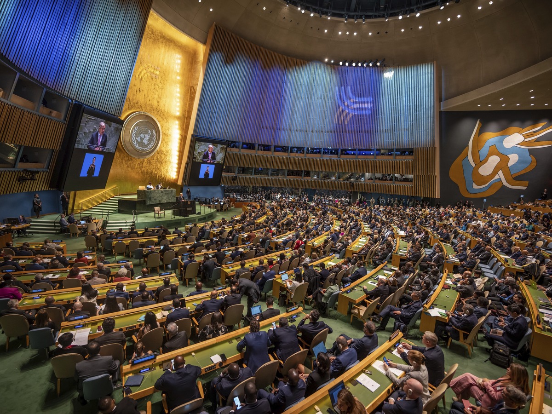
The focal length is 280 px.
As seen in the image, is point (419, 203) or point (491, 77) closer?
point (491, 77)

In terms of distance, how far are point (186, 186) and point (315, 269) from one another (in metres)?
18.5

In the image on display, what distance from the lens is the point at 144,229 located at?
12.3 m

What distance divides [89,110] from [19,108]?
3.77 metres

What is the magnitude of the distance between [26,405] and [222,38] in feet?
87.0

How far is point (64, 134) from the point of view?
13.7 meters

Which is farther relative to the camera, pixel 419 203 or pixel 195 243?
pixel 419 203

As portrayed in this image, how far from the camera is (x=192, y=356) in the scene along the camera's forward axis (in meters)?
4.07

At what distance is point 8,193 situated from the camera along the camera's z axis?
11.9 metres

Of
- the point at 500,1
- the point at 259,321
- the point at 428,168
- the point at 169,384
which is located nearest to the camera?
the point at 169,384

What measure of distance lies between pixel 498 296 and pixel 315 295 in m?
4.62

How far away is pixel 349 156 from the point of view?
99.5ft

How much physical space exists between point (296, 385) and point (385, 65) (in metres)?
32.6

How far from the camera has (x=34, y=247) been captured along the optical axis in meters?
9.49

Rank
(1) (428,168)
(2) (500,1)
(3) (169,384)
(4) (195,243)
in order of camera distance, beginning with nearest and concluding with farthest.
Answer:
(3) (169,384) < (4) (195,243) < (2) (500,1) < (1) (428,168)

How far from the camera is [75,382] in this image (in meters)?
4.37

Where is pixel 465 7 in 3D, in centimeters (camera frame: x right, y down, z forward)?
(1441, -1519, 2127)

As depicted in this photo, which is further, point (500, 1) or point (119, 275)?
point (500, 1)

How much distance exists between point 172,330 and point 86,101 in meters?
15.0

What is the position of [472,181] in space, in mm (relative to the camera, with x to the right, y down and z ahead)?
(17757, -2353, 25355)

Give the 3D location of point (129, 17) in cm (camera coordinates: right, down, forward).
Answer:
(-839, -1083, 1578)

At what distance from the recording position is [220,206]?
967 inches

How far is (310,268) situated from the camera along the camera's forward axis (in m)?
7.44
